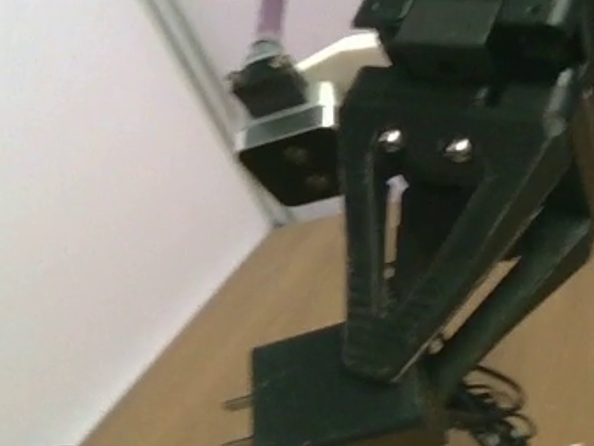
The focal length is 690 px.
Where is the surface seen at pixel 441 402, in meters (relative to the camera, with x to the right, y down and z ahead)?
(0.042, 0.052, 0.195)

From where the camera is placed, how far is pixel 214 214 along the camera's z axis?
0.827 m

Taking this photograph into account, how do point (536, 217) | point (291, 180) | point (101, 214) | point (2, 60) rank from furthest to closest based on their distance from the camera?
point (101, 214)
point (2, 60)
point (291, 180)
point (536, 217)

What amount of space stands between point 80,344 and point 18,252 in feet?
0.327

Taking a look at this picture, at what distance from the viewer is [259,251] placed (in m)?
0.806

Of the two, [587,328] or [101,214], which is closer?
[587,328]

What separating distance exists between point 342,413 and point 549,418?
0.237 metres

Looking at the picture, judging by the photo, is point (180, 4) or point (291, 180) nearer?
point (291, 180)

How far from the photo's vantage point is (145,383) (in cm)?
65.0

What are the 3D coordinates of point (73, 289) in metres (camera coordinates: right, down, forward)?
(-0.203, 0.062, 0.668)

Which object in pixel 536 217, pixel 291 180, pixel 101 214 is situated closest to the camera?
pixel 536 217

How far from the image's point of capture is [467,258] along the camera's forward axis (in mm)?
169

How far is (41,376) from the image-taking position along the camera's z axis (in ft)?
2.060

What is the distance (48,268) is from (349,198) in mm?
517

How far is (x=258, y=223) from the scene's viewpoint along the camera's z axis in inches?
34.89

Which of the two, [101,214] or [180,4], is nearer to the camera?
[101,214]

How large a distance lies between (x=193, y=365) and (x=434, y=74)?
0.497m

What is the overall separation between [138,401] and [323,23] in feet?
1.359

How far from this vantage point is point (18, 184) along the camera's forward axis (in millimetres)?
643

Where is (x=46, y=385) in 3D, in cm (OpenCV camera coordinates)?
(-21.5, 14.1, 62.9)

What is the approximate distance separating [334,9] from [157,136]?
23.5 centimetres

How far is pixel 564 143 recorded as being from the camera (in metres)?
0.169

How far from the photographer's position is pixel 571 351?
1.331 ft
